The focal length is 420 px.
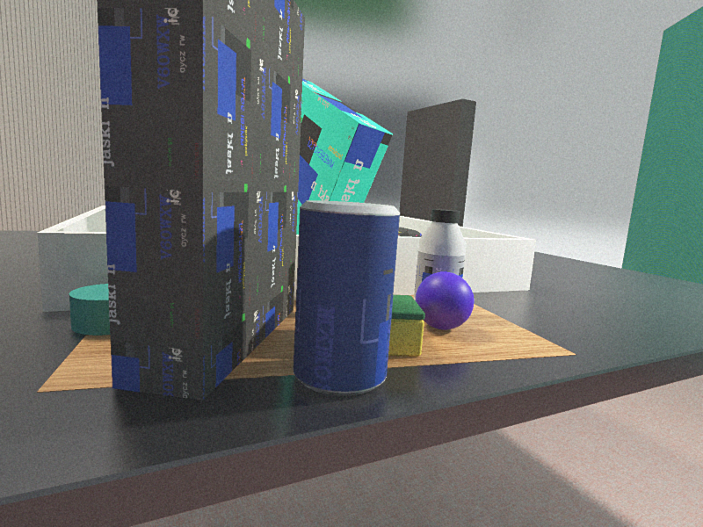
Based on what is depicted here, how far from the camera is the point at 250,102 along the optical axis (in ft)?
0.950

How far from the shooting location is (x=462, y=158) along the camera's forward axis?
1.762 metres

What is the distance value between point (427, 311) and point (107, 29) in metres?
0.316

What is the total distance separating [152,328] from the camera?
25.3 cm

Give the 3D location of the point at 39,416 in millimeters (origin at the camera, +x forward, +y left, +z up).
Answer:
(231, 169, -83)

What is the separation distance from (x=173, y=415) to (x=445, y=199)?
1.692 metres

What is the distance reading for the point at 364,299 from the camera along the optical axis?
0.856 ft

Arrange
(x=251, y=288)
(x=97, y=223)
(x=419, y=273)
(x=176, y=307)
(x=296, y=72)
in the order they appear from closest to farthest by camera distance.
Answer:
(x=176, y=307), (x=251, y=288), (x=296, y=72), (x=419, y=273), (x=97, y=223)

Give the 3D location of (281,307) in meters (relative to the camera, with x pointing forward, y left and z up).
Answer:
(0.405, 0.067, -0.042)

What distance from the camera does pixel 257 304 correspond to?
0.338 metres

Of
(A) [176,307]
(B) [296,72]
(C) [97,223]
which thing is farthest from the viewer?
(C) [97,223]

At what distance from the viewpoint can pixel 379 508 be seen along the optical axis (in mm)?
1015

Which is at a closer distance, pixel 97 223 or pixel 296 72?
pixel 296 72

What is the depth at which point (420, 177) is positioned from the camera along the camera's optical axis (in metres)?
1.972

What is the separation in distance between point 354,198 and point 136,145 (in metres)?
0.344

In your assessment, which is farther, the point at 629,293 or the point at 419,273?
the point at 629,293

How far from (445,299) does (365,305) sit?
0.494ft

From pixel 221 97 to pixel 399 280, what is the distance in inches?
13.62

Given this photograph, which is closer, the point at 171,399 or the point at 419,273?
the point at 171,399

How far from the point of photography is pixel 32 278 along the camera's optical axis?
0.516 meters

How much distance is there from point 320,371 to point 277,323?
0.136 meters

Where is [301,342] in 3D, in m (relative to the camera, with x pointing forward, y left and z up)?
(0.277, 0.032, -0.051)

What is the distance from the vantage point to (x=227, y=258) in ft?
0.896
